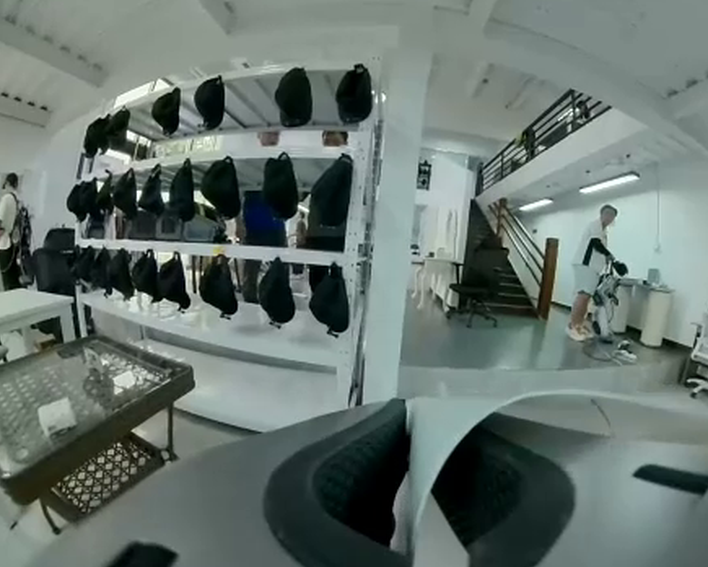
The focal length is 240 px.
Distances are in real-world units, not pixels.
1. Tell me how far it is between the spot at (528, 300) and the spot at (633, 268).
about 1.78 m
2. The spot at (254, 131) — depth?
about 1.55 m
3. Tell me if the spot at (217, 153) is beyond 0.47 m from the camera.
yes
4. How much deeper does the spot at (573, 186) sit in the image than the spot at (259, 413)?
about 2.02 m
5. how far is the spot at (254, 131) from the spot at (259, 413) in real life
about 1.77 m
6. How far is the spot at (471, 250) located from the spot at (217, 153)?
about 3.04 m
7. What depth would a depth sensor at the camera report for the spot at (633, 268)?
about 2.18 m
